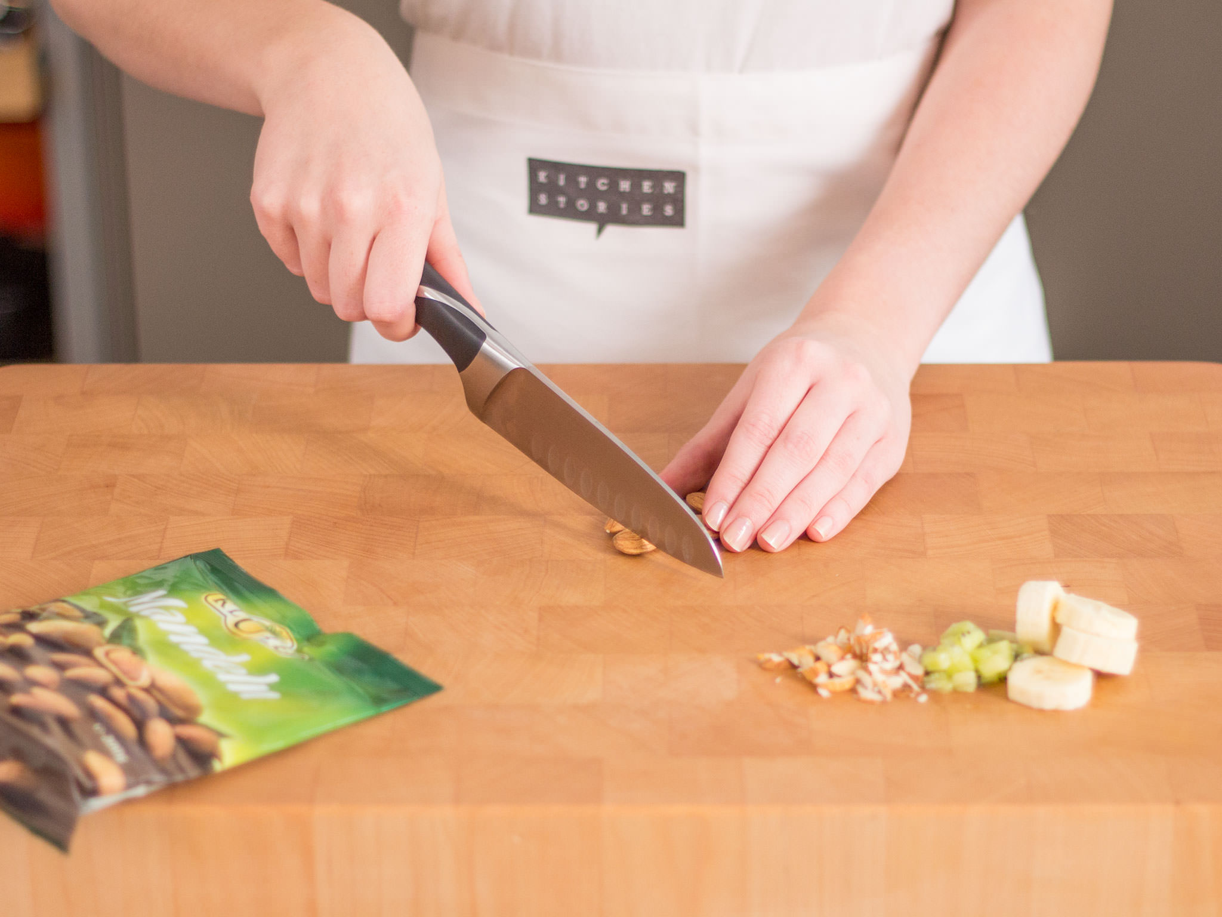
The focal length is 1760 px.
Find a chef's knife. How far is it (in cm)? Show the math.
Position in the image: (557, 428)
Edge pixels: (416, 296), (719, 575)
Apparent size = sqrt((719 - 416)^2 + (575 - 296)^2) = 412 px
Actual size: about 17.2 cm
Depth = focal length * actual size / apparent size = 1760 * 17.2 / 412 = 73.5 cm
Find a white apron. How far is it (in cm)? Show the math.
Position in the image: (731, 203)
Edge pixels: (447, 184), (1029, 247)
Apparent size = sqrt((1029 - 447)^2 + (247 - 184)^2) = 585 px
Actual size: about 32.1 cm
Depth = focal length * actual size / apparent size = 1760 * 32.1 / 585 = 96.6 cm
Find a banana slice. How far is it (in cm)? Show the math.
Position in the image: (1050, 683)
Edge pixels: (1006, 680), (1092, 686)
Apparent size = sqrt((1092 - 1006)^2 + (686 - 680)^2) = 86 px
Actual size: about 3.3 cm
Depth = focal length * actual size / apparent size = 1760 * 3.3 / 86 = 67.5 cm
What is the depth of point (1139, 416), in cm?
82.0
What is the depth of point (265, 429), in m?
0.82
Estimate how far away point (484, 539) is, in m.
0.75
